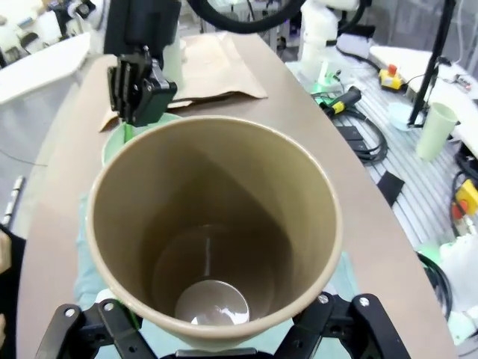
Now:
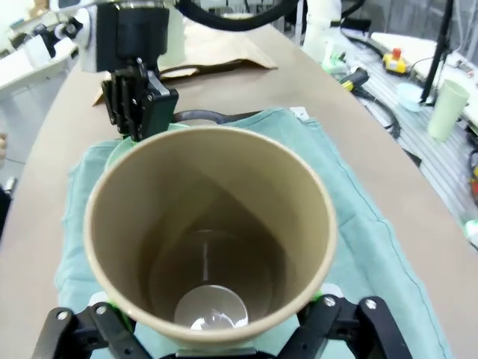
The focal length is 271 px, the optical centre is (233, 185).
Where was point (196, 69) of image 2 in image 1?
[192, 101]
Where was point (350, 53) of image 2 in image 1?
[346, 70]
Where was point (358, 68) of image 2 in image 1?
[352, 87]
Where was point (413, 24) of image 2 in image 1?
[419, 27]
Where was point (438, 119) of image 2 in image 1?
[426, 141]
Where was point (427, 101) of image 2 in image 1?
[416, 122]
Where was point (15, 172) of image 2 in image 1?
[22, 172]
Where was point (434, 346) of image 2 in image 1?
out of view
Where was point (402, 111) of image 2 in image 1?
[392, 130]
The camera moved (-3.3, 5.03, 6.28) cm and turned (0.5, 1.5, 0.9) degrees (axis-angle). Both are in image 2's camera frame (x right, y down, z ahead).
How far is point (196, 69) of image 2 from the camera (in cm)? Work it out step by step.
Same point in image 1: (192, 101)
Lens distortion: too large to triangulate
Depth by eye ≈ 48.7 cm
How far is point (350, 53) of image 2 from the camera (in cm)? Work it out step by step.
Same point in image 1: (346, 70)
Lens distortion: too large to triangulate
Depth by eye ≈ 80.8 cm
